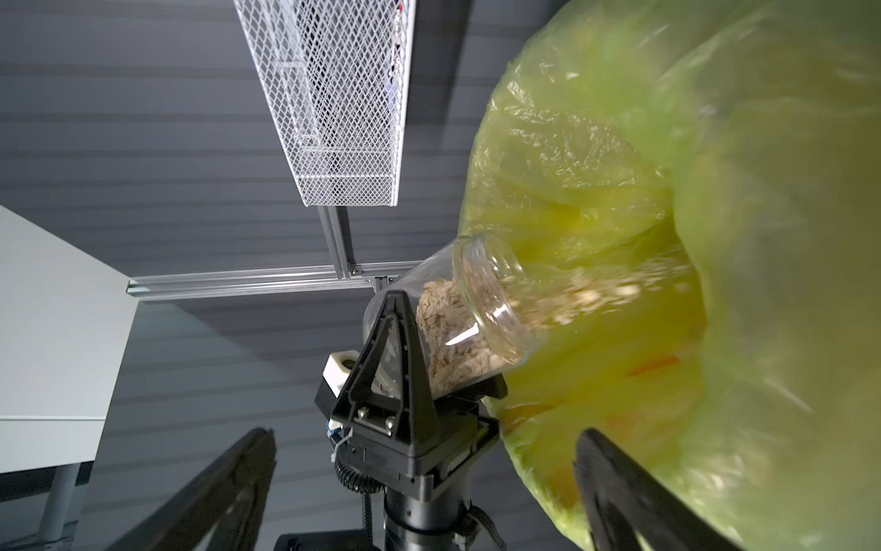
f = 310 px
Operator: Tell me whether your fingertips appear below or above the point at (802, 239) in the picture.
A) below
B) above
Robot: A) below
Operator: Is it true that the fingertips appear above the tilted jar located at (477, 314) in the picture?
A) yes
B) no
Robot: B) no
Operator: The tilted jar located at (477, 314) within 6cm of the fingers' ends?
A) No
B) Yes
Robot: A) No
